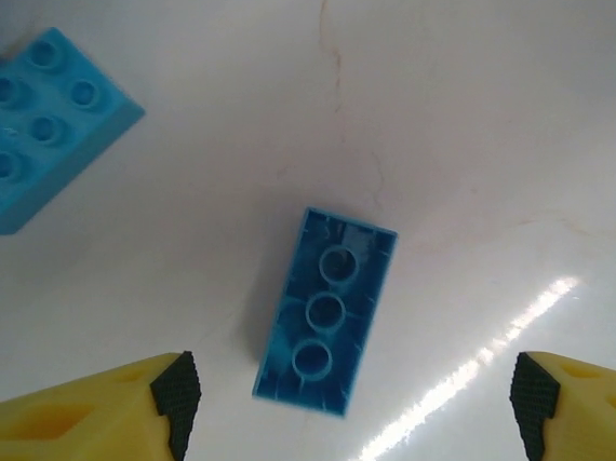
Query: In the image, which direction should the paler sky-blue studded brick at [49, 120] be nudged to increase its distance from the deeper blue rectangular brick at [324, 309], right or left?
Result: Left
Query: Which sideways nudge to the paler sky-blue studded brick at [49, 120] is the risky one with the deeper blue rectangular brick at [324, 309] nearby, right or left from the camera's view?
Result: Right
